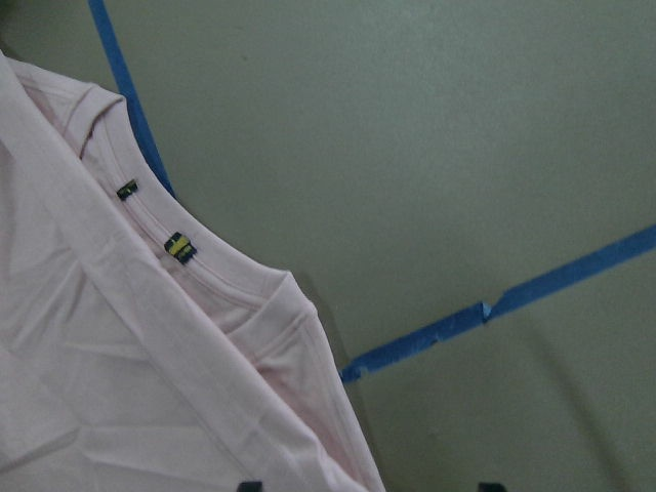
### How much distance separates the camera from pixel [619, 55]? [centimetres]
23.4 cm

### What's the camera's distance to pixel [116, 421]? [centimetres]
25.1 cm

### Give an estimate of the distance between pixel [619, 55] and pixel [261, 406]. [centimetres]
24.9 cm

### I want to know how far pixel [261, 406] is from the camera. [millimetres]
236 mm

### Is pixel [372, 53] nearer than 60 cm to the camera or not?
Yes

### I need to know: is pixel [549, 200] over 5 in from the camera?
Yes

